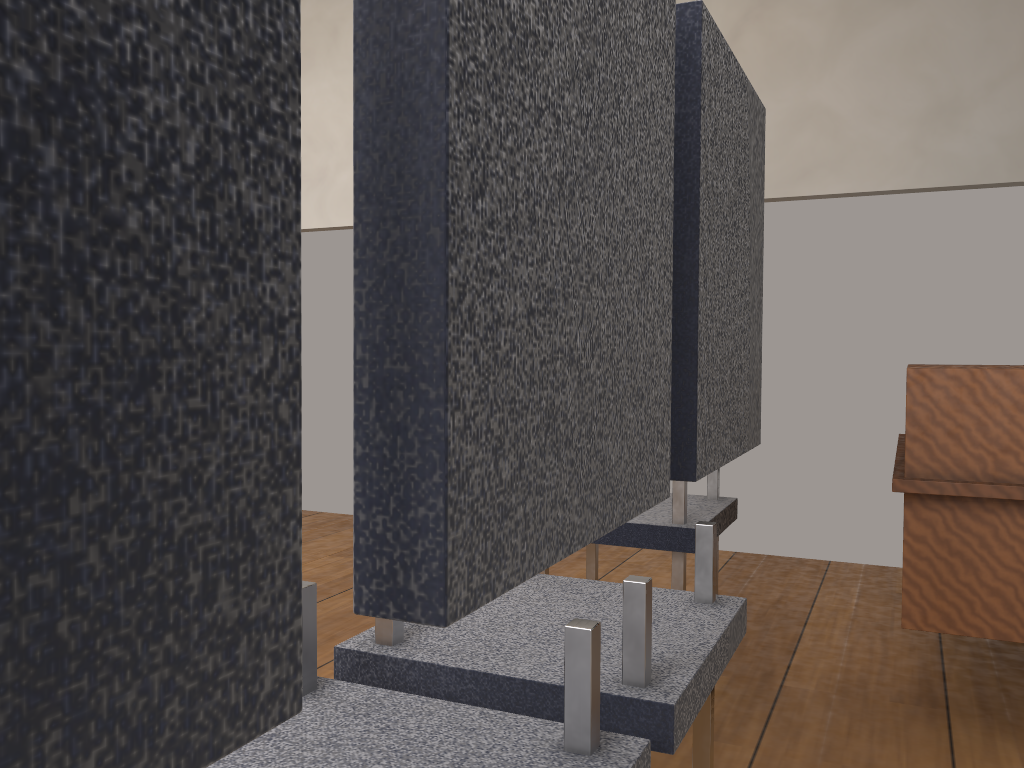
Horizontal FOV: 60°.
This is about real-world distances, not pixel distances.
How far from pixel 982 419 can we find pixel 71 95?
2.061 meters

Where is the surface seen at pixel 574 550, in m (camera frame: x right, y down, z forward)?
(0.046, 0.122, 0.646)

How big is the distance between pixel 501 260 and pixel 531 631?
34.82 inches

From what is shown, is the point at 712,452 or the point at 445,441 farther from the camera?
the point at 712,452

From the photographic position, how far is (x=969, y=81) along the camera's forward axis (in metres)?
3.433

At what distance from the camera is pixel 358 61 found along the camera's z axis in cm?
48.0

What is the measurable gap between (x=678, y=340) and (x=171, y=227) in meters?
0.790

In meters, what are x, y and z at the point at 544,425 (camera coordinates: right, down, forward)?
(0.022, 0.028, 0.588)

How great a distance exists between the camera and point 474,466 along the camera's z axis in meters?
0.494

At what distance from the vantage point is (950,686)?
2.471 m

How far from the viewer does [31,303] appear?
243mm

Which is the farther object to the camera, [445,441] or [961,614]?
[961,614]

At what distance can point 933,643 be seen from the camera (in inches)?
111.84

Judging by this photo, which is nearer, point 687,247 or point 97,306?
point 97,306

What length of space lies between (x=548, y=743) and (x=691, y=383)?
16.66 inches

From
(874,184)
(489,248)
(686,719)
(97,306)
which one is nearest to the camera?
(97,306)

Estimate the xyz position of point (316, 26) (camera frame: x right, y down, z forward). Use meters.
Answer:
(-1.045, -1.911, 4.696)

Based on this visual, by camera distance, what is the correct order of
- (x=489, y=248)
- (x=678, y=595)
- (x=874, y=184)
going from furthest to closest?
(x=874, y=184), (x=678, y=595), (x=489, y=248)

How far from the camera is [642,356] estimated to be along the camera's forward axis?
800 millimetres

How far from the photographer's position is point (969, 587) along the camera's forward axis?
196.4 centimetres

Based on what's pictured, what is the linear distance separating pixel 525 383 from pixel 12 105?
359mm

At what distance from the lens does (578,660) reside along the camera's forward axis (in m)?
0.892

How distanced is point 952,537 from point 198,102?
205.1 centimetres
